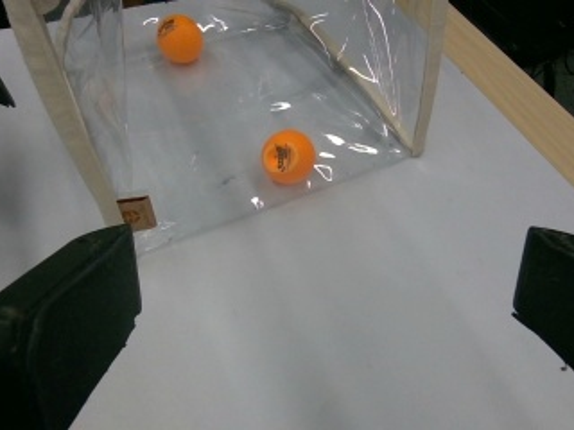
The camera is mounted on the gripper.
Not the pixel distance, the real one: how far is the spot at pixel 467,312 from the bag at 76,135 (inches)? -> It's about 10.0in.
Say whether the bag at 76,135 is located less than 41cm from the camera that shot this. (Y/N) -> Y
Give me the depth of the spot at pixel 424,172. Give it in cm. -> Approximately 31.9cm.
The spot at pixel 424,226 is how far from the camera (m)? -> I'd estimate 0.292m.
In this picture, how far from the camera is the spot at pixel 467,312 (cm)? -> Looks like 25.9cm.
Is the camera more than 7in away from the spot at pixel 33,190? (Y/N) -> Y
